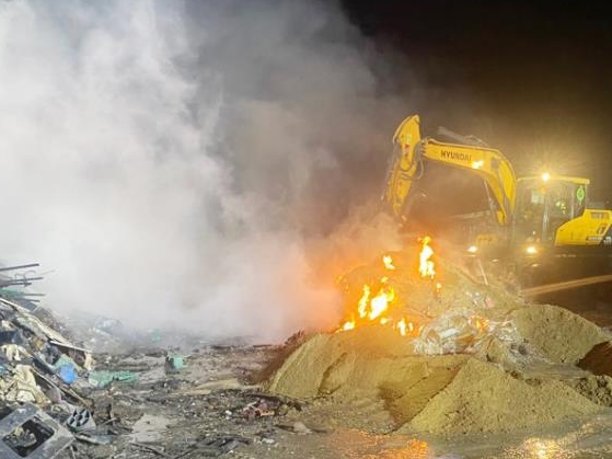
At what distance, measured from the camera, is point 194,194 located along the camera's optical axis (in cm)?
1499

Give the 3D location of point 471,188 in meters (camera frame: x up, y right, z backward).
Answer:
(2.18, 8.96, -29.81)

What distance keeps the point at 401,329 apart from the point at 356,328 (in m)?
0.70

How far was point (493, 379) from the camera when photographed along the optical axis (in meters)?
6.25

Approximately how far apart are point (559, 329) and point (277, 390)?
4.47m

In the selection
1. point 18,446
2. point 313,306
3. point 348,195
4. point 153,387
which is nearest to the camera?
point 18,446

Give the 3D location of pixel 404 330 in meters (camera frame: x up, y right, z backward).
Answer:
(-1.49, 1.46, -8.09)

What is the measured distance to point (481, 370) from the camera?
6349 millimetres

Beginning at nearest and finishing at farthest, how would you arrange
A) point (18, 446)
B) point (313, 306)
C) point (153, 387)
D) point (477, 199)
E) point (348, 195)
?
point (18, 446) → point (153, 387) → point (313, 306) → point (348, 195) → point (477, 199)

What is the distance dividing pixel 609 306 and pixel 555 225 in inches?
117

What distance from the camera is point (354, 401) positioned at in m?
6.94

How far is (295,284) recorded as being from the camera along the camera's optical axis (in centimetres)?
1350

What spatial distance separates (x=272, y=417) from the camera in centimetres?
654

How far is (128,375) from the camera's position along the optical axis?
8.53m

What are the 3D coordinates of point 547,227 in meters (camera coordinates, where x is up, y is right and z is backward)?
(0.08, 7.56, -16.91)

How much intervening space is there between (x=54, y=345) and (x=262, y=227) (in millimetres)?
7608

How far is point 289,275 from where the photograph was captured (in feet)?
45.2

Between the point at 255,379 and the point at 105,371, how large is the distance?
2404 mm

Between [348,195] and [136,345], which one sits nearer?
[136,345]

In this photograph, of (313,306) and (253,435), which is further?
(313,306)

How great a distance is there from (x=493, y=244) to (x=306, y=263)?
6138 millimetres

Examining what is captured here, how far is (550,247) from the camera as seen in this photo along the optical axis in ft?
55.6
